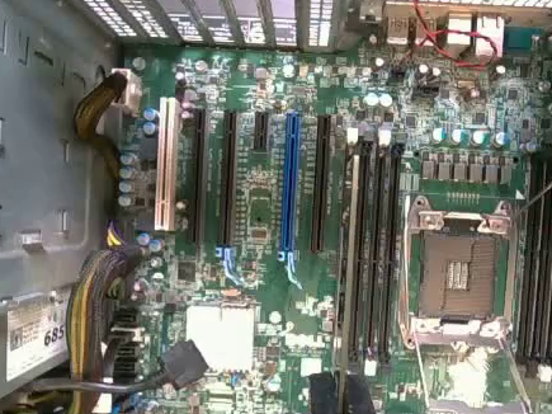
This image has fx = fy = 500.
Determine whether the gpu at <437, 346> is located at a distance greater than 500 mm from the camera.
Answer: Gpu not visible.
Report the depth value at the white sticker at <37, 334>. Give it in millimetres.
Answer: 258 mm.
Distance of the motherboard at <259, 215> from the lens (millimetres)?
Answer: 334 mm.
